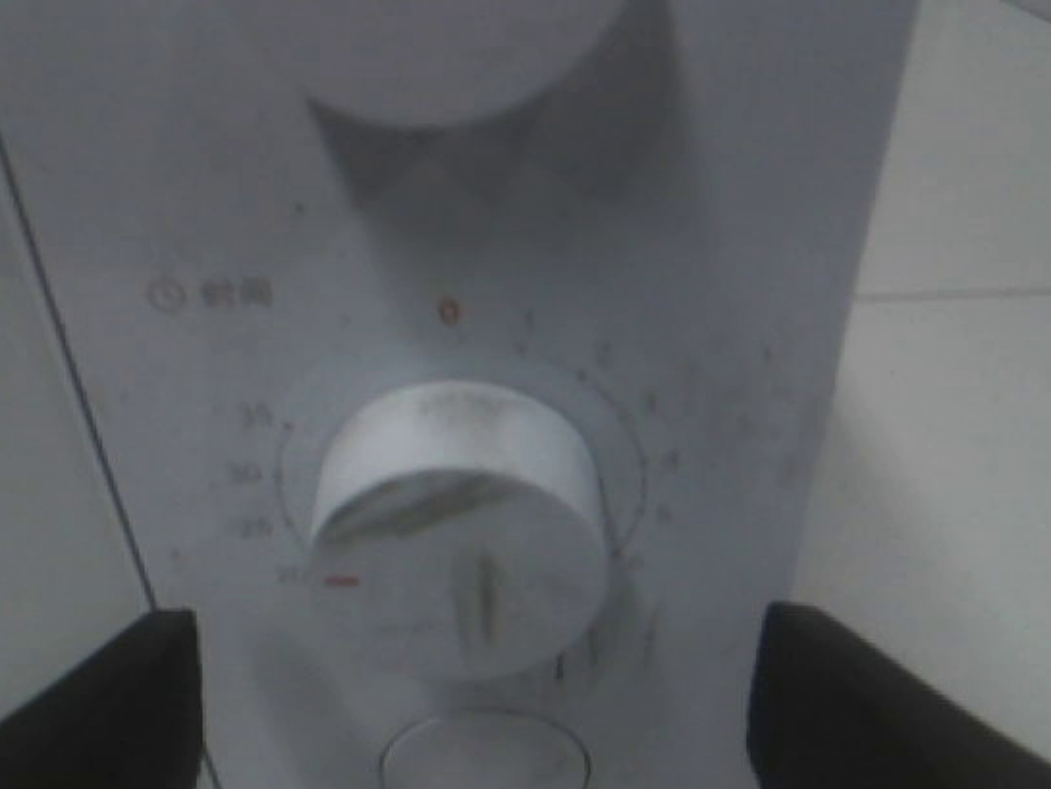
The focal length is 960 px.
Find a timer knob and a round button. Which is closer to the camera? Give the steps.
Timer knob: at (454, 531), depth: about 11.1 cm
Round button: at (486, 770), depth: about 16.4 cm
Comparison: 11.1 < 16.4
Closer to the camera: timer knob
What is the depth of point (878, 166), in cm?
10.3
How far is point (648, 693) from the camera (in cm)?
15.3
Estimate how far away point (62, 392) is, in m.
0.120
